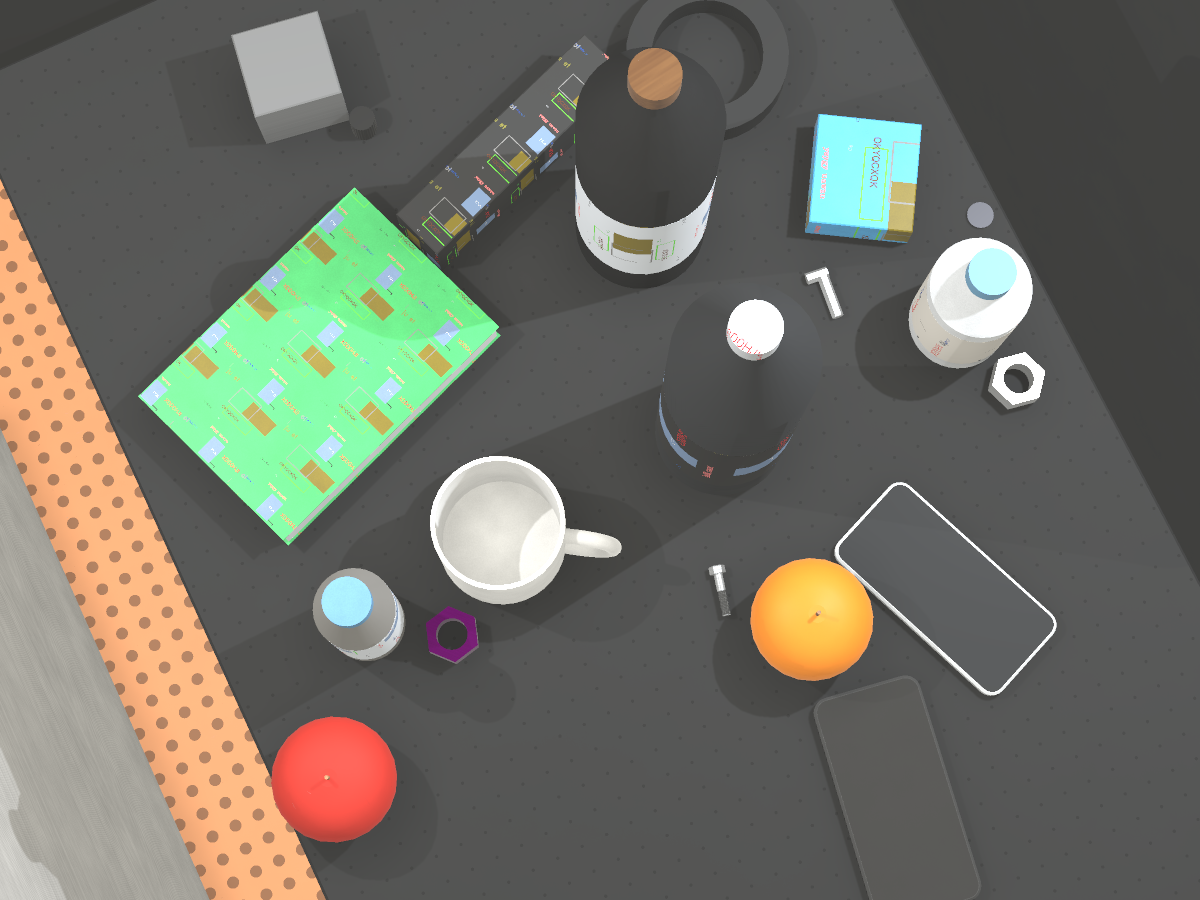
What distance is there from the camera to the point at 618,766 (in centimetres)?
148.9

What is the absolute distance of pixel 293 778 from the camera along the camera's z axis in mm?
1419

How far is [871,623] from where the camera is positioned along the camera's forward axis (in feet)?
4.79

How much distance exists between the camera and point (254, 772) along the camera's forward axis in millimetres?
2291

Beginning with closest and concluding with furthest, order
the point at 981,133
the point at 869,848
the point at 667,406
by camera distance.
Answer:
the point at 667,406 → the point at 869,848 → the point at 981,133

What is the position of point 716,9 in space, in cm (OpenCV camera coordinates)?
(8.0, -30.4, 156.9)

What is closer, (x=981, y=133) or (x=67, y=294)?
(x=67, y=294)

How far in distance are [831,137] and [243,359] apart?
1.379 feet

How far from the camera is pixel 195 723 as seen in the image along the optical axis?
2.30 metres

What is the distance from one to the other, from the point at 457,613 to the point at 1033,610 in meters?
0.38

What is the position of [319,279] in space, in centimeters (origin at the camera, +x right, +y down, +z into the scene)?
(-18.7, -11.3, 151.5)

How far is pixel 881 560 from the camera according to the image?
4.940 feet

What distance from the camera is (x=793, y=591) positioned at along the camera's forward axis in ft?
4.73

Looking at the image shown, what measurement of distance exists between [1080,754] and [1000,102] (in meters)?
0.87

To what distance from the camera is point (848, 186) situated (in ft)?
5.01

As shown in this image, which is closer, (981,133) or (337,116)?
(337,116)

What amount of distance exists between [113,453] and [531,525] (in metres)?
0.95
